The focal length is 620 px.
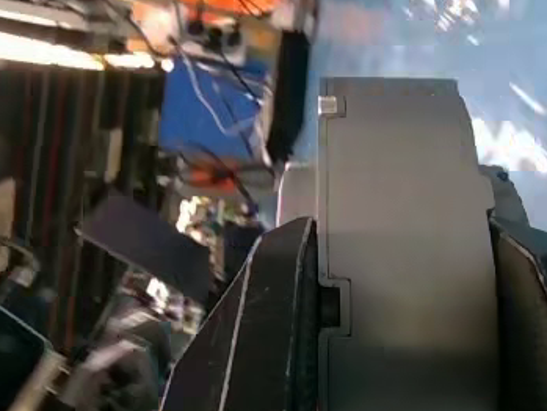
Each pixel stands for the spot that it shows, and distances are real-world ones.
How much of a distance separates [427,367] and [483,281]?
0.044 feet

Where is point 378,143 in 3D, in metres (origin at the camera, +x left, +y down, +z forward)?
(-0.016, -0.009, 0.093)

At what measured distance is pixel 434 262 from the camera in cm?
8.1

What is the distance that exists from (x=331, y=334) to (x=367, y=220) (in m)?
0.02

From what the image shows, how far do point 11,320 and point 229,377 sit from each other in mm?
237

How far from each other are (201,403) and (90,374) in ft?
0.74

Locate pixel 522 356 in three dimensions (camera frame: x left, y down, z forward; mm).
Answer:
(-30, 18, 72)

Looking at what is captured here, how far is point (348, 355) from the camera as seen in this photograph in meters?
0.08

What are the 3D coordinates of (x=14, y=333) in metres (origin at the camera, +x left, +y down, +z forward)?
(0.109, 0.054, 0.274)

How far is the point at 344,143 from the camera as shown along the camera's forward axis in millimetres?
94

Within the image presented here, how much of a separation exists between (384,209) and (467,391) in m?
0.03

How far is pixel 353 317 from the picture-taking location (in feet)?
0.26

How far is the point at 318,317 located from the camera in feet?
0.26

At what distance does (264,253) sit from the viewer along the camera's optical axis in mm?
79

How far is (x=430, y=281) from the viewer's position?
0.08 metres

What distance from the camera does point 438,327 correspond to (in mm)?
79

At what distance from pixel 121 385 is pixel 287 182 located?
19.3 centimetres

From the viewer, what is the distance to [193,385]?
68 mm
